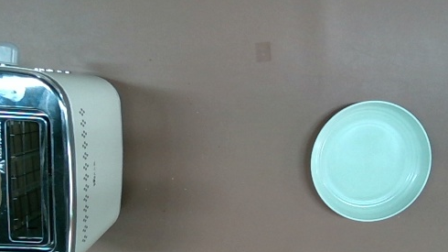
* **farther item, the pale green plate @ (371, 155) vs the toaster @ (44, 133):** the pale green plate
